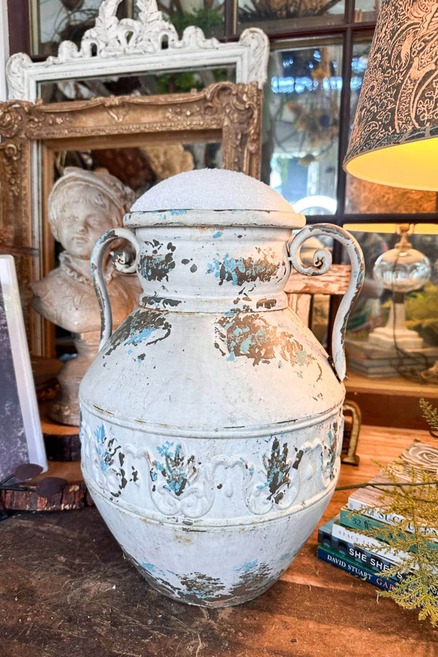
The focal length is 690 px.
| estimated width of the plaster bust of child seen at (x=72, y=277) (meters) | 0.167 |
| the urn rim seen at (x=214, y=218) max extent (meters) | 0.188 |
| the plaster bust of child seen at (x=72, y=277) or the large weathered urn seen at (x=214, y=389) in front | large weathered urn |
